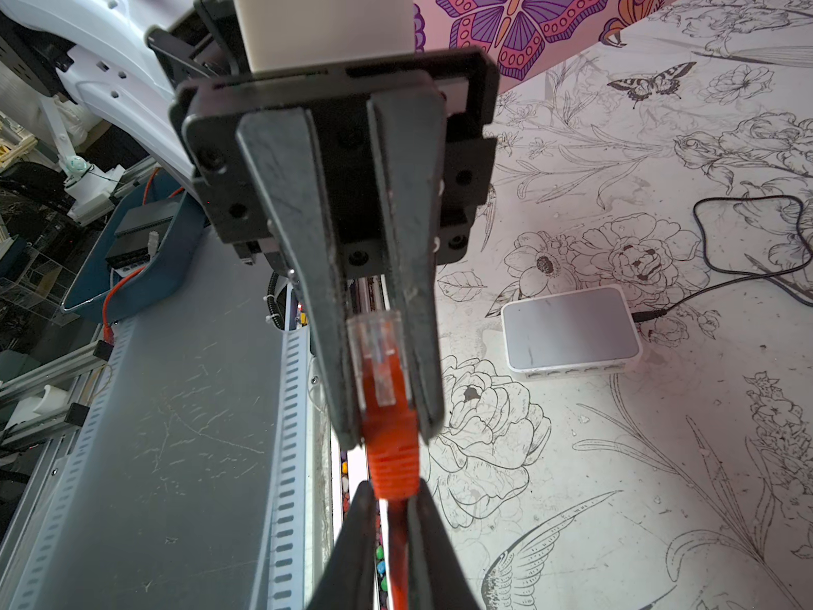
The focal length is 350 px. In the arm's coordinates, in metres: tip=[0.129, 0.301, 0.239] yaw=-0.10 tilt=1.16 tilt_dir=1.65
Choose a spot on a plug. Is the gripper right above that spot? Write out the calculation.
Plug: at (379, 364)
Where the gripper would land: (502, 555)
Error right in the image ≈ 0.015 m, after correcting for the viewing angle (in raw pixels, the point is left of the landing spot)
Error up in the image ≈ 0.018 m
Image right, in the arm's axes = (cos(yaw), sin(yaw)) = (cos(-0.10), sin(-0.10)) = (0.995, -0.100)
Image up, in the arm's axes = (-sin(yaw), cos(yaw)) = (0.100, 0.995)
Move = error right × image right + error up × image up = 0.015 × (0.995, -0.100) + 0.018 × (0.100, 0.995) = (0.017, 0.016) m
Target = tip + move = (0.129, 0.301) + (0.017, 0.016) = (0.146, 0.317) m
Distance to move = √(0.017² + 0.016²) = 0.023 m
Lined up (within 0.02 m)? 0.023 ≥ 0.02, so no
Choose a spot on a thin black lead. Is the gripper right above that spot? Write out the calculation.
Thin black lead: at (764, 275)
Where the gripper would land: (502, 555)
Error right in the image ≈ 0.246 m
Error up in the image ≈ 0.167 m
Image right, in the arm's axes = (cos(yaw), sin(yaw)) = (cos(-0.10), sin(-0.10)) = (0.995, -0.100)
Image up, in the arm's axes = (-sin(yaw), cos(yaw)) = (0.100, 0.995)
Move = error right × image right + error up × image up = 0.246 × (0.995, -0.100) + 0.167 × (0.100, 0.995) = (0.261, 0.142) m
Target = tip + move = (0.129, 0.301) + (0.261, 0.142) = (0.390, 0.443) m
Distance to move = √(0.261² + 0.142²) = 0.297 m
Lined up (within 0.02 m)? 0.297 ≥ 0.02, so no
